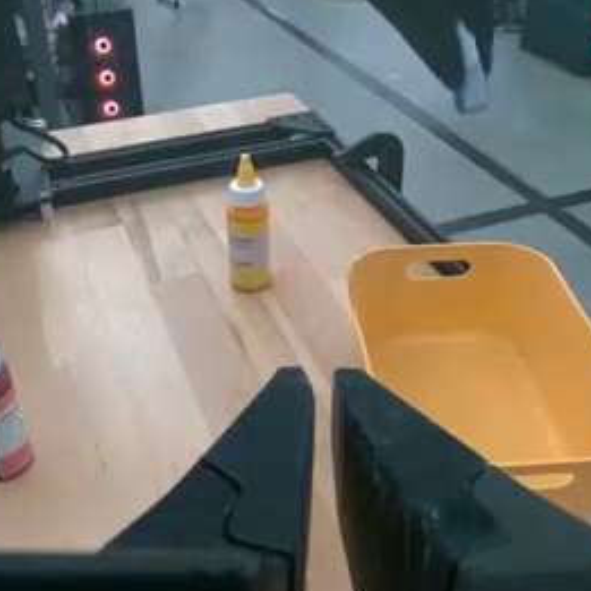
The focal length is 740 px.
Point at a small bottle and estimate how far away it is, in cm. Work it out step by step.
Location: (250, 268)
Opposite edges: (244, 155), (251, 290)
Span in the image = √((251 − 244)² + (290 − 155)²) = 135 px
Physical span ≈ 11.6 cm
Depth = focal length × physical span ÷ span in the image = 740 × 11.6 ÷ 135 = 63.6 cm
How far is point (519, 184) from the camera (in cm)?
255.7
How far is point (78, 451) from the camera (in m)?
0.492
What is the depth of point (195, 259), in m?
0.677
